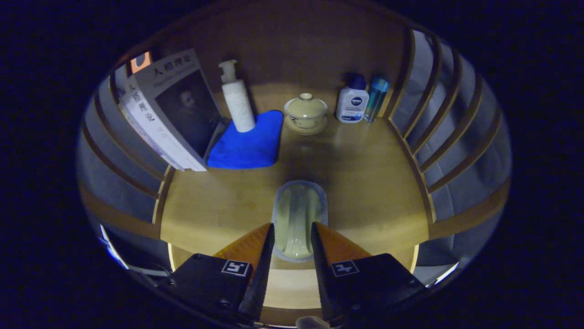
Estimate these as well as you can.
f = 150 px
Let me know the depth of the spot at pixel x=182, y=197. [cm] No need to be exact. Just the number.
22
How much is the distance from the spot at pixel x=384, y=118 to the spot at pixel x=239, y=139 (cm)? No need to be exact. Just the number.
36
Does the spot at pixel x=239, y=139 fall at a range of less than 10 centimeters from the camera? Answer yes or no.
No
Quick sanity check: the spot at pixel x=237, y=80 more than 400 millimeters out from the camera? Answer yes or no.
No
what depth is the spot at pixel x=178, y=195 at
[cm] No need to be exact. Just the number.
22
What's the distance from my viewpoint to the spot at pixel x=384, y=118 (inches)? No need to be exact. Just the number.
12
